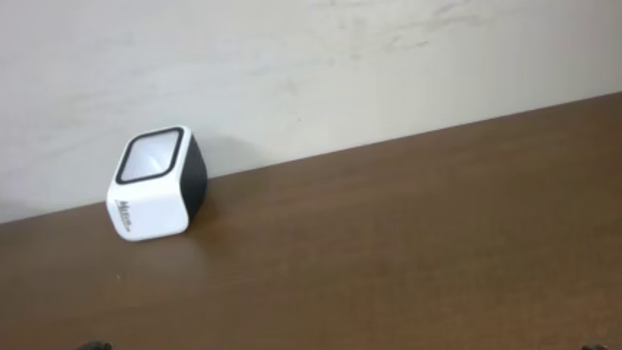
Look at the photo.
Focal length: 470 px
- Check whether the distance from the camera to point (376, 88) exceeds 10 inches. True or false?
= True.
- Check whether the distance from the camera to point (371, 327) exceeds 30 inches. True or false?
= False.
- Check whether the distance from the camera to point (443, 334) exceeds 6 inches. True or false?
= True.
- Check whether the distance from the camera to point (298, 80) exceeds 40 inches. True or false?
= False.
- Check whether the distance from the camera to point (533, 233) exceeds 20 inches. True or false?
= False.
